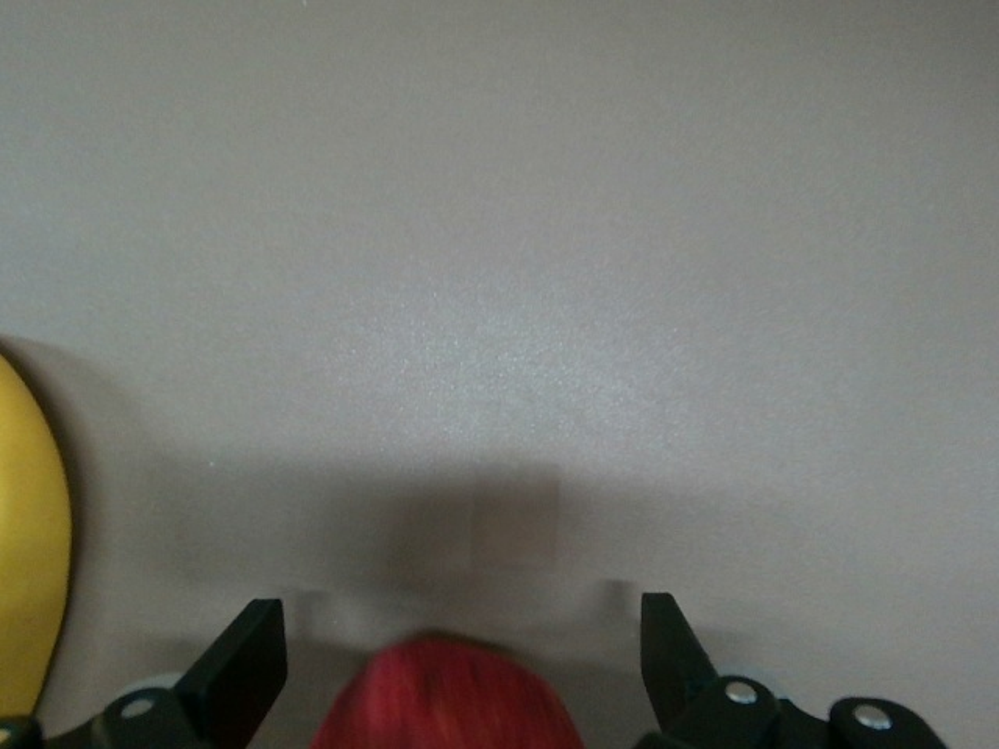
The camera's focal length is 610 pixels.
**Relative to the gripper, how far over to the left or right is the banana (cm)? Answer in JSON. Count right as positive.**
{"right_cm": -10.4}

**Relative to the gripper, how far over to the left or right is the elongated red-yellow fruit seen at (431,693) (cm)? Answer in JSON. Count right as positive.**
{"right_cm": -0.5}

**I'm the arm. In my wrist camera, how far is the banana above or below where I'm pointing (cm)? Answer in JSON. Use signs: + is up.**
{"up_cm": 2.9}

